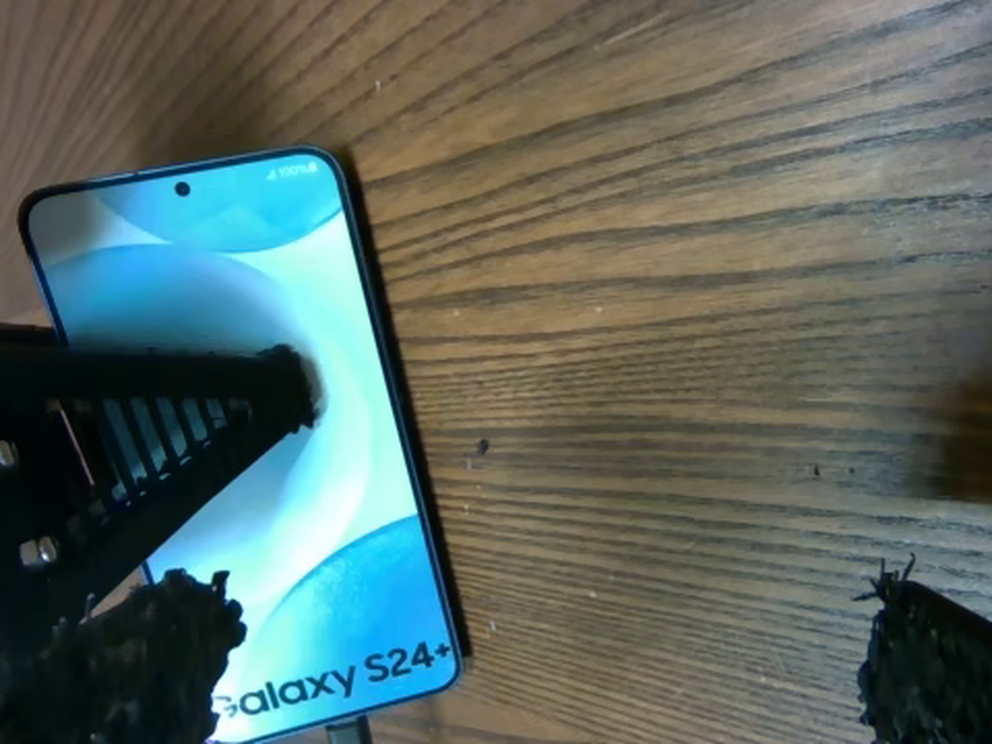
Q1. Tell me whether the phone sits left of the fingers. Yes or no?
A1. Yes.

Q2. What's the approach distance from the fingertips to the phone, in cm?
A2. About 9.1 centimeters.

